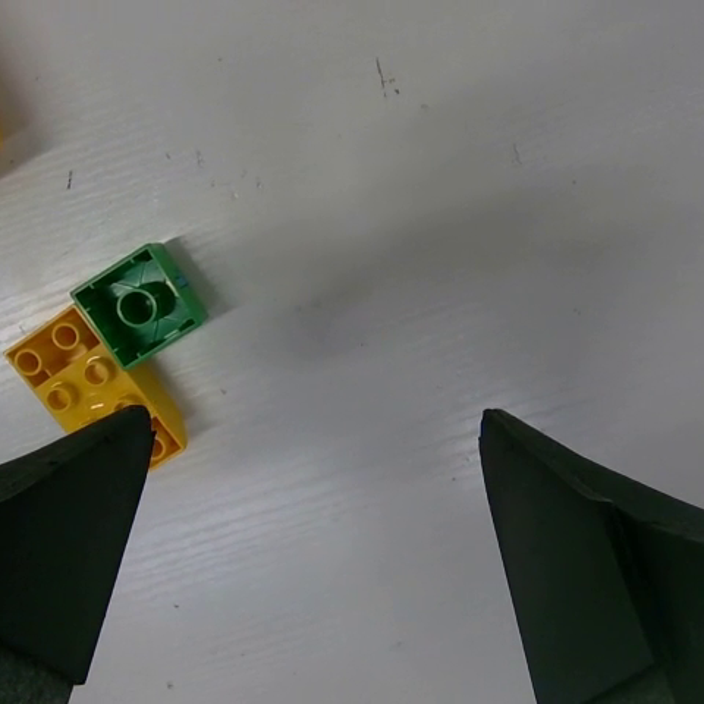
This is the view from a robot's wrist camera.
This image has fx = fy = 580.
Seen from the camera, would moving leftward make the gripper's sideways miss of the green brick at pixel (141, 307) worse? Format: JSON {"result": "no"}
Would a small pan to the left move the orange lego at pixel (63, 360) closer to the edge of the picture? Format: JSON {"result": "no"}
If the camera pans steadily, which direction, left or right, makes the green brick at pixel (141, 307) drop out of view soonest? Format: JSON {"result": "right"}
